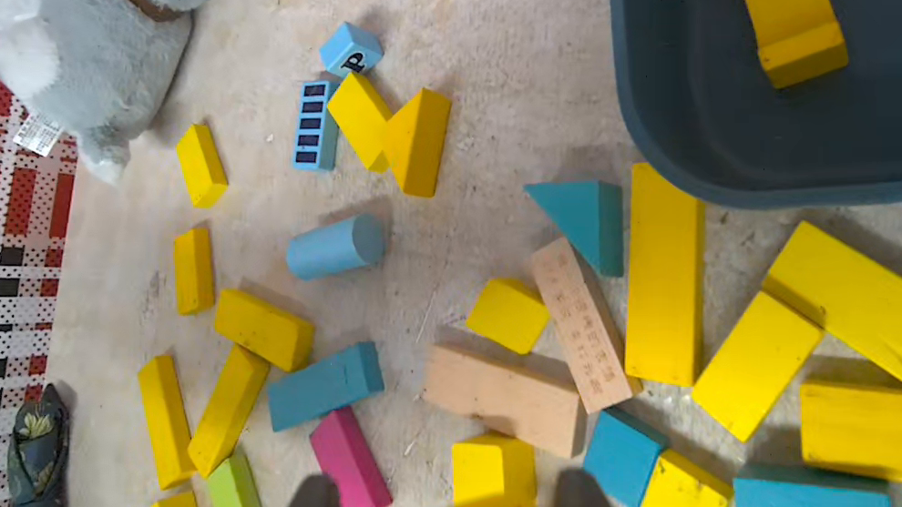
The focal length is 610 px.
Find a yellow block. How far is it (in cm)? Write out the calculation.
Pixel: (855, 298)
Endpoints: (841, 340), (888, 270)
Span in the image = √((888 - 841)² + (340 - 270)²) = 84 px
True span ≈ 2.9 cm
Depth = focal length · true span / span in the image = 610 · 2.9 / 84 = 21.1 cm
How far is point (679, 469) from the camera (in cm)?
25.5
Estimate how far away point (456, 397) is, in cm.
32.5
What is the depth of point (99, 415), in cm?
56.5
